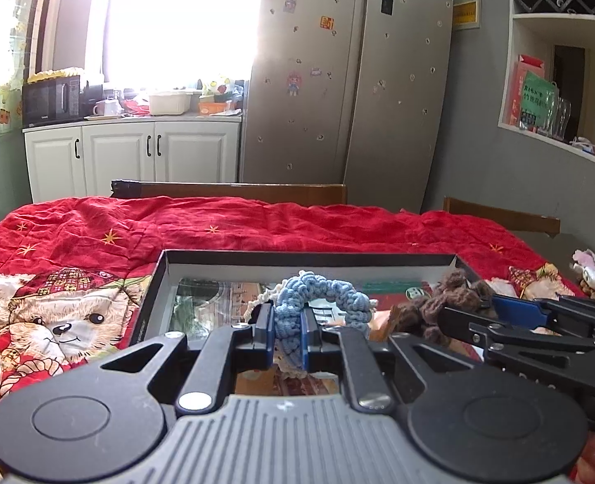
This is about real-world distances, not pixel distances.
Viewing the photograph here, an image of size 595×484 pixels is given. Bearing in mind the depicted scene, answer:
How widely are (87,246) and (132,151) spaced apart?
1380 millimetres

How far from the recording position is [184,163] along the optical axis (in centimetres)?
152.6

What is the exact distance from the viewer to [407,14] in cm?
103.3

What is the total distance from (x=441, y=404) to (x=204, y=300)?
0.232m

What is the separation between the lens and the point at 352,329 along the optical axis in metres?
0.104

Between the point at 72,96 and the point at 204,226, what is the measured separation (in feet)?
5.175

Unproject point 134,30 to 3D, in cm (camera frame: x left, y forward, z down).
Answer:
(106.2, 146.0, -139.6)

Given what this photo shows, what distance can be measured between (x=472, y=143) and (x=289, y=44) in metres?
0.907

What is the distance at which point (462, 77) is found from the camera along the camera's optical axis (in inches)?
46.40

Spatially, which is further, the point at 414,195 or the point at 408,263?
the point at 414,195

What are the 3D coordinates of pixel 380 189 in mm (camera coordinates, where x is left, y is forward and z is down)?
(-394, 1407, -245)

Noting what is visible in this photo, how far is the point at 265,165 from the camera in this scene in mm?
1269

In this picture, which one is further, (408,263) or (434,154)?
(434,154)

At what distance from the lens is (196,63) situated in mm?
1653

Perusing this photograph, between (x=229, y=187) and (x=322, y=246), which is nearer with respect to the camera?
(x=322, y=246)

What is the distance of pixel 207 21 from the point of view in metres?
1.534

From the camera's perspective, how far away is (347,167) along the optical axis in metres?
1.332

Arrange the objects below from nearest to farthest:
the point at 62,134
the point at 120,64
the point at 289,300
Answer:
1. the point at 289,300
2. the point at 62,134
3. the point at 120,64

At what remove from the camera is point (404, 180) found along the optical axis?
4.626 ft

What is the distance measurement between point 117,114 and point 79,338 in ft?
5.337

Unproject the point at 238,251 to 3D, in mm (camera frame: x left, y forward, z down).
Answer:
(54, 280, 9)

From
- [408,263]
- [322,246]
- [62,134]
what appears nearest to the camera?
[408,263]

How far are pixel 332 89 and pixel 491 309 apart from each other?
1.192 meters
